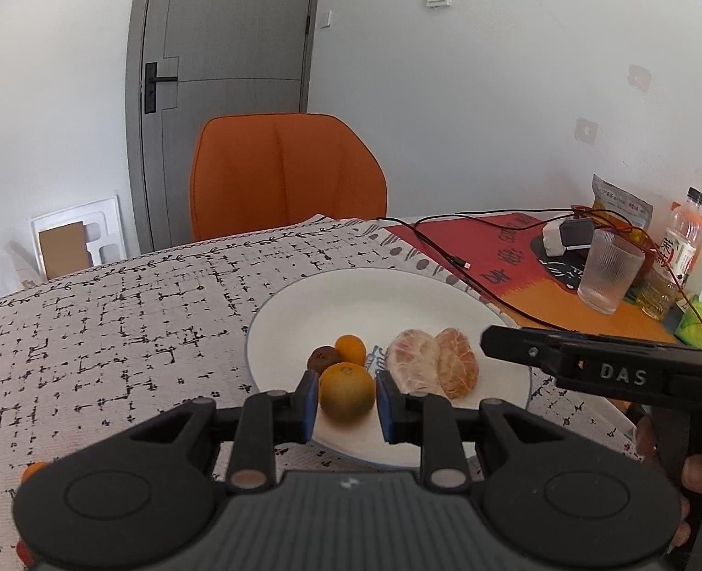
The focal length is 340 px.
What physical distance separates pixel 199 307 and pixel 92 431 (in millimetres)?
155

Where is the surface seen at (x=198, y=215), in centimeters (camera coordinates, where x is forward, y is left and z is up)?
(56.3, 27.2, 12.6)

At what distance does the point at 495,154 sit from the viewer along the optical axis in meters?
0.806

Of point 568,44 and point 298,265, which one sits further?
point 568,44

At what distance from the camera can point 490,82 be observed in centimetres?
73.8

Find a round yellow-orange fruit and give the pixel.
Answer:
[347, 394]

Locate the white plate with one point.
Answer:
(375, 295)

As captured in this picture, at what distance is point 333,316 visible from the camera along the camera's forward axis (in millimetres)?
286

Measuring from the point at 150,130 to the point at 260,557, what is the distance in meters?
1.603

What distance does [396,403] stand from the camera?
106 millimetres

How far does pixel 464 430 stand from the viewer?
0.296 ft

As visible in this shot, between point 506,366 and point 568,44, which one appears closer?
point 506,366

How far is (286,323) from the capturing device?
254 mm

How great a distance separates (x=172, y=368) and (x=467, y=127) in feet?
3.042

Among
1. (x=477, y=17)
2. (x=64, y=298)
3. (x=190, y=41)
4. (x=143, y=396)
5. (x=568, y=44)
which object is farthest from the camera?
(x=190, y=41)

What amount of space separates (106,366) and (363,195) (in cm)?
66.5

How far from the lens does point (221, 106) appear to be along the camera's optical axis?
1.322m

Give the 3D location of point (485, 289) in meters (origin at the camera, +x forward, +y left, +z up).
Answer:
(0.389, -0.161, -0.004)

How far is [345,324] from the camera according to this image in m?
0.284
